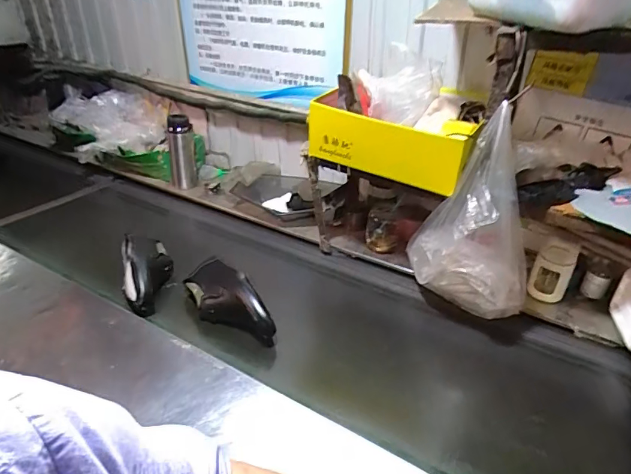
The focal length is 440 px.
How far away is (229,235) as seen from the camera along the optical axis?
49.05 inches

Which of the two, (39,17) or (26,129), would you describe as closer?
(39,17)

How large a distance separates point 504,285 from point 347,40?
2.550 ft

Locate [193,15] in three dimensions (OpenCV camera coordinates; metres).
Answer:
(-0.369, -0.671, 1.336)

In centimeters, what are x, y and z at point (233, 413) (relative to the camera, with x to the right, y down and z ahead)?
(-13.3, 28.4, 71.2)

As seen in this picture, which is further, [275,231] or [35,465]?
[275,231]

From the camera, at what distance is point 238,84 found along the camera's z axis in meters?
1.460

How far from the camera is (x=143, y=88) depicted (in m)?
1.531

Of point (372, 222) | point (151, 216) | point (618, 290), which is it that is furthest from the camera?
point (151, 216)

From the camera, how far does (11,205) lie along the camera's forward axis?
4.569ft

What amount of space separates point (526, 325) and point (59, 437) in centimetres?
96.6

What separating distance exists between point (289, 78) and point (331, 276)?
637 mm

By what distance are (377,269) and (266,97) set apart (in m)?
0.656

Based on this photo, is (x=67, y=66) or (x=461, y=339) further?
(x=67, y=66)

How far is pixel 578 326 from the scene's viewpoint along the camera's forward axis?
940mm

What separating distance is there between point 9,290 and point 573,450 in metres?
1.135

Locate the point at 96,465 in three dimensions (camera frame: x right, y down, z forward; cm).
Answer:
(-10.3, 10.8, 20.8)

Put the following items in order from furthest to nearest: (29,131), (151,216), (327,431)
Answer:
(29,131)
(151,216)
(327,431)

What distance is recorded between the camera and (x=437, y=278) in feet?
2.975

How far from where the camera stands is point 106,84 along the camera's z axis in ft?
5.175

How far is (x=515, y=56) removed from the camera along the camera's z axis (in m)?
0.723

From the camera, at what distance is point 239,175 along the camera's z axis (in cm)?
134.2

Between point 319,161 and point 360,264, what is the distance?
0.963 feet
